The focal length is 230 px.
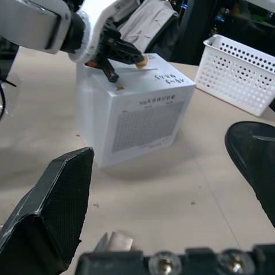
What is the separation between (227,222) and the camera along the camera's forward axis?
0.36 metres

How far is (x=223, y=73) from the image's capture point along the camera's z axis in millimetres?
617

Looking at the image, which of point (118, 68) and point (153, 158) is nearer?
point (118, 68)

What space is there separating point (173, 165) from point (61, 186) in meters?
0.37

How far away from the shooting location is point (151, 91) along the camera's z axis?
1.043 ft

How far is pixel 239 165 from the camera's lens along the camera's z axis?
45.7 centimetres

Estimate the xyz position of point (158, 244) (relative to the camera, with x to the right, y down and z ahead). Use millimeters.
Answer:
(29, 145, 304)

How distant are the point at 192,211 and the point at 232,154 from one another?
0.19m

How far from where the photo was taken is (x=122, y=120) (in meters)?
0.33

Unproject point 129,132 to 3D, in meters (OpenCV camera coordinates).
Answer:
(-0.013, -0.008, 0.354)

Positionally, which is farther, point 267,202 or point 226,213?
point 226,213

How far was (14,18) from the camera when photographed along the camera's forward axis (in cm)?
22.2

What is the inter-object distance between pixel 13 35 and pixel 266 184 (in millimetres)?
264

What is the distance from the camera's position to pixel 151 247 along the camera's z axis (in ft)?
0.98

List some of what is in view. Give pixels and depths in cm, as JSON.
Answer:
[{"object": "box", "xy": [136, 114], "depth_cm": 33.3}, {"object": "coin", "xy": [141, 64], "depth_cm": 34.5}]

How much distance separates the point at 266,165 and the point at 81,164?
0.225 ft

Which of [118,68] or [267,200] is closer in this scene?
[267,200]

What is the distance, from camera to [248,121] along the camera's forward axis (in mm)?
614
